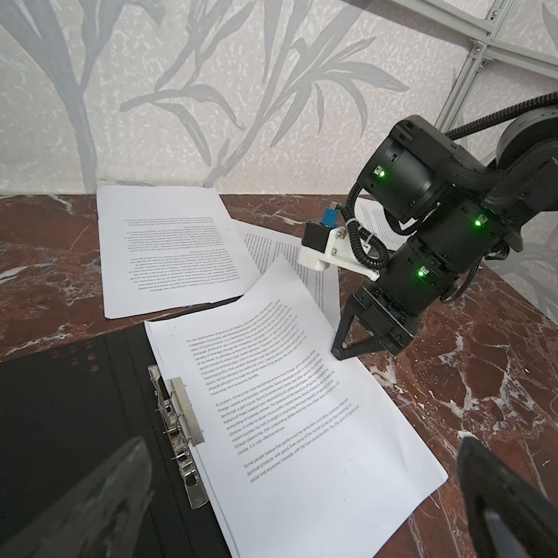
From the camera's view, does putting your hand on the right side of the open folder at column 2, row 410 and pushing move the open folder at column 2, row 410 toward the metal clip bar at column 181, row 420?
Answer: No.
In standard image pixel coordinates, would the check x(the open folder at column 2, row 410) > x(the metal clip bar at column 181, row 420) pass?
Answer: No.
